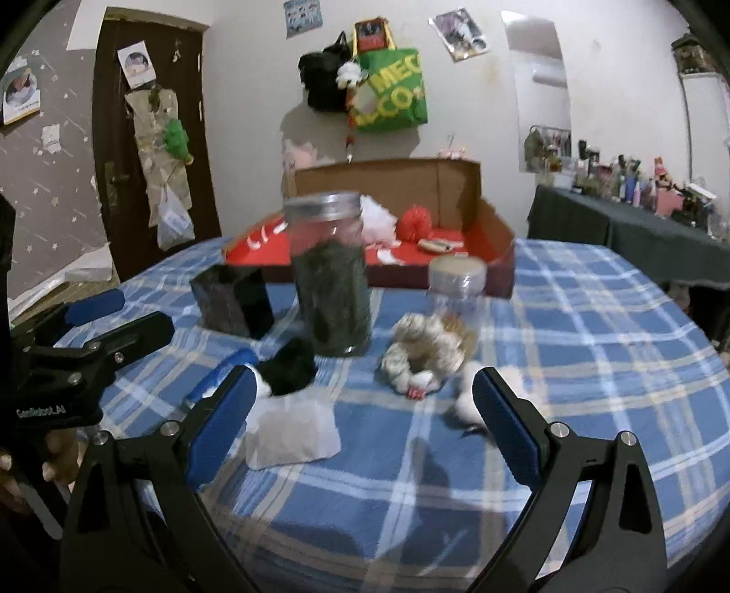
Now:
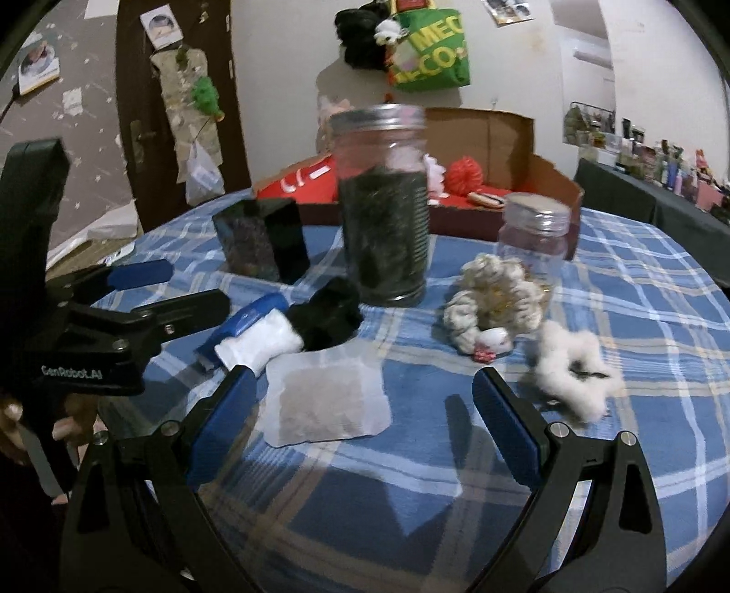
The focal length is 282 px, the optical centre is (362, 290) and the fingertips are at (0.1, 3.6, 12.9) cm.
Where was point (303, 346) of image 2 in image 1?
[271, 393]
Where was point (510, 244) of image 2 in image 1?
[443, 297]
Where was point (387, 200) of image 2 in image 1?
[332, 272]
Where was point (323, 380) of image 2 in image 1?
[288, 419]
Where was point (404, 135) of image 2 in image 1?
[344, 221]
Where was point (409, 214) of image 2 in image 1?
[350, 283]
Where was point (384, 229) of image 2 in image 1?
[330, 296]
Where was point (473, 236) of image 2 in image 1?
[416, 287]
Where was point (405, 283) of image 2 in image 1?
[351, 338]
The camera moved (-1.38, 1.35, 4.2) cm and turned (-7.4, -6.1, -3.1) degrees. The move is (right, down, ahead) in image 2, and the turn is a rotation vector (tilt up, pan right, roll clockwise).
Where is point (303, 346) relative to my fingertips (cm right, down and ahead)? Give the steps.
Match in image 1: (271, 393)
Lens distortion: small
Corrected for the turn = (271, 393) rotated by (7.4, 6.1, 3.1) degrees = (302, 347)
Parallax in x = 302 - 303 = -1 px, too small to triangulate
Depth ≈ 15.8 cm
Right of the camera = (x - centre x) * depth / focal length = (303 - 362) * 15.8 / 282 = -3.3 cm
Down from the camera = (y - centre y) * depth / focal length = (346 - 290) * 15.8 / 282 = 3.1 cm
From the fingertips = (right, down, depth) - fingertips = (-3.3, 3.1, 15.8) - (0.1, 3.6, 12.9) = (-3.4, -0.5, 2.9) cm
Is that point where the fingertips would close? no
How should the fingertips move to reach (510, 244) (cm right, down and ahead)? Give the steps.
Match in image 1: (443, 297)
Lens distortion: too large to triangulate
Depth ≈ 14.1 cm
Right of the camera ≈ 8.3 cm
Down from the camera ≈ -2.6 cm
From the fingertips = (right, down, depth) - fingertips = (8.3, -2.6, 14.1) - (0.1, 3.6, 12.9) = (8.2, -6.2, 1.2) cm
Is that point where the fingertips would close? no
